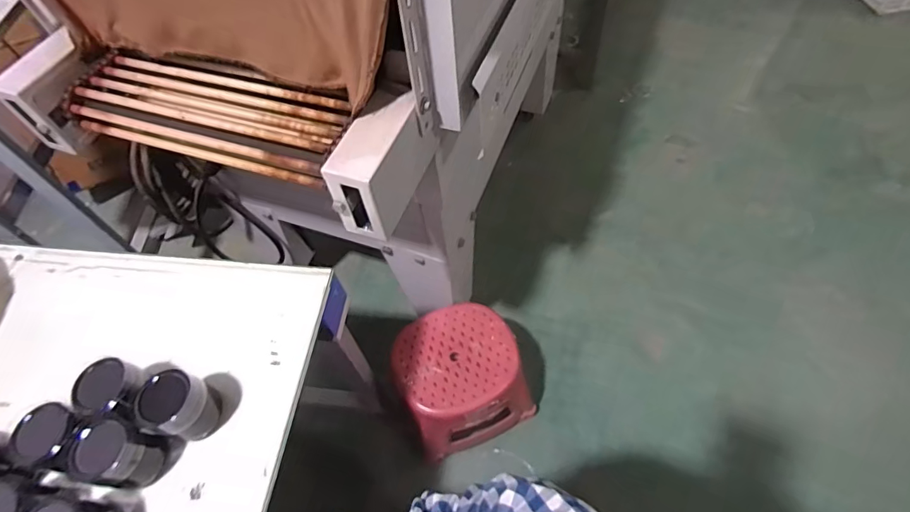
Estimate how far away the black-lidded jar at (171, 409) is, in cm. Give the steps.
Edge pixels: (133, 409), (220, 409)
Actual size ≈ 9.9 cm
Apparent size = 220 − 133 = 87 px
Focal length ≈ 480 px
Depth = focal length × actual size / apparent size = 480 × 9.9 / 87 = 54.6 cm
